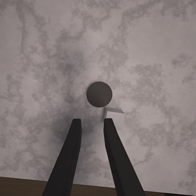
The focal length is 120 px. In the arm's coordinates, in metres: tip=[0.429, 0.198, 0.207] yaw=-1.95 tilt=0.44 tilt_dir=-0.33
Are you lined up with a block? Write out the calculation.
Block: at (115, 116)
Going straight down, the gripper lands at: (93, 102)
Offset right in the image ~ 0.038 m
Offset up in the image ~ -0.023 m
Image right, in the arm's axes = (cos(yaw), sin(yaw)) = (cos(-1.95), sin(-1.95)) = (-0.370, -0.929)
Image up, in the arm's axes = (-sin(yaw), cos(yaw)) = (0.929, -0.370)
Move = offset right * image right + offset up * image up = 0.038 * (-0.370, -0.929) + (-0.023) * (0.929, -0.370) = (-0.035, -0.027) m
Target = tip + move = (0.429, 0.198) + (-0.035, -0.027) = (0.394, 0.171) m
Length of the move = sqrt((-0.035)**2 + (-0.027)**2) = 0.044 m
Lined up (within 0.02 m)? 0.044 >= 0.02, so no
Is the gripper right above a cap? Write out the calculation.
Cap: at (99, 94)
Going straight down, the gripper lands at: (93, 102)
Offset right in the image ~ 0.011 m
Offset up in the image ~ 0.014 m
Image right, in the arm's axes = (cos(yaw), sin(yaw)) = (cos(-1.95), sin(-1.95)) = (-0.370, -0.929)
Image up, in the arm's axes = (-sin(yaw), cos(yaw)) = (0.929, -0.370)
Move = offset right * image right + offset up * image up = 0.011 * (-0.370, -0.929) + 0.014 * (0.929, -0.370) = (0.009, -0.015) m
Target = tip + move = (0.429, 0.198) + (0.009, -0.015) = (0.438, 0.183) m
Length of the move = sqrt(0.009**2 + (-0.015)**2) = 0.017 m
Lined up (within 0.02 m)? 0.017 < 0.02, so yes
